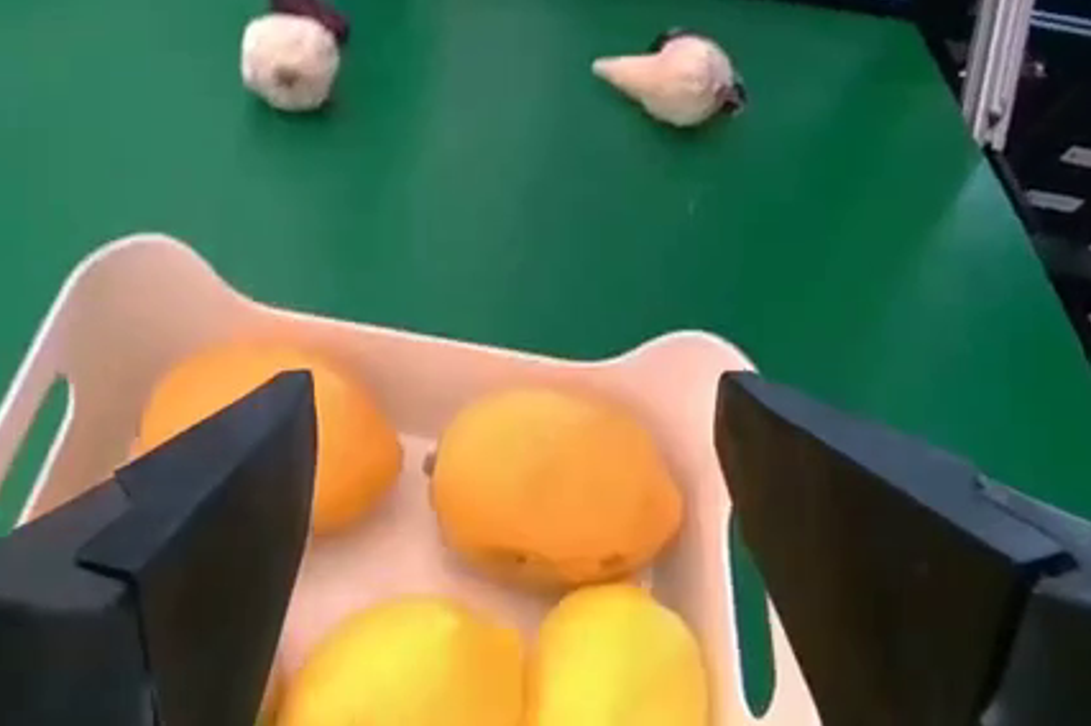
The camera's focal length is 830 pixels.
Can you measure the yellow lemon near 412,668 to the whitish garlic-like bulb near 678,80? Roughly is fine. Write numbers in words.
Thirty-one centimetres
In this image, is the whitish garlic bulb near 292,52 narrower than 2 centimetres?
No
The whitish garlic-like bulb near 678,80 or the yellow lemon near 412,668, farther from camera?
The whitish garlic-like bulb
